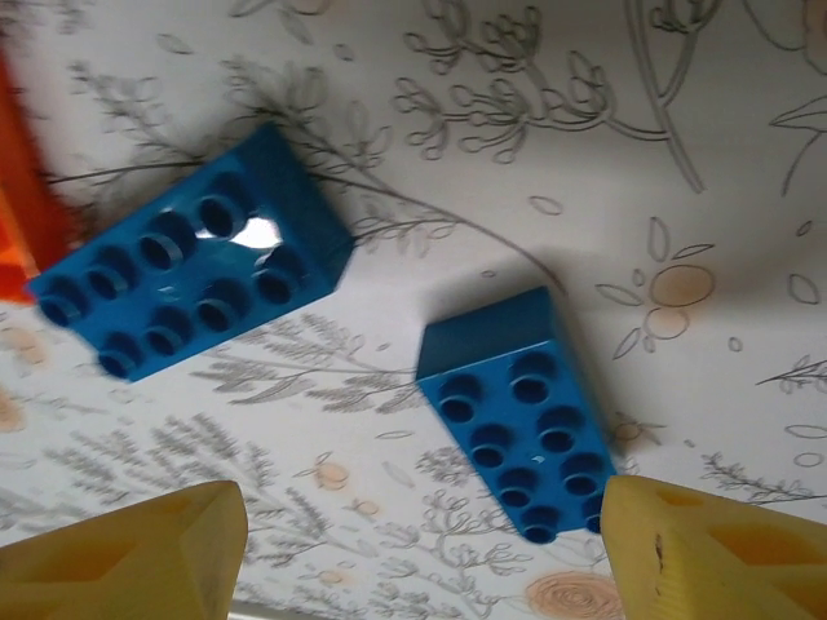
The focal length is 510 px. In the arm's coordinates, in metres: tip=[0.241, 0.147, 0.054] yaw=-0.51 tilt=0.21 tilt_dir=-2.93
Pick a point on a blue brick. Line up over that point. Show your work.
Blue brick: at (185, 277)
Where the gripper would land: (437, 420)
Offset right in the image ≈ -0.050 m
Offset up in the image ≈ 0.033 m
Image right, in the arm's axes = (cos(yaw), sin(yaw)) = (cos(-0.51), sin(-0.51)) = (0.873, -0.488)
Image up, in the arm's axes = (-sin(yaw), cos(yaw)) = (0.488, 0.873)
Move = offset right · image right + offset up · image up = -0.050 · (0.873, -0.488) + 0.033 · (0.488, 0.873) = (-0.028, 0.053) m
New position = tip + move = (0.241, 0.147) + (-0.028, 0.053) = (0.213, 0.200) m
Distance to move = √((-0.028)² + 0.053²) = 0.060 m
Lined up before the move (within 0.02 m)? 0.060 ≥ 0.02, so no
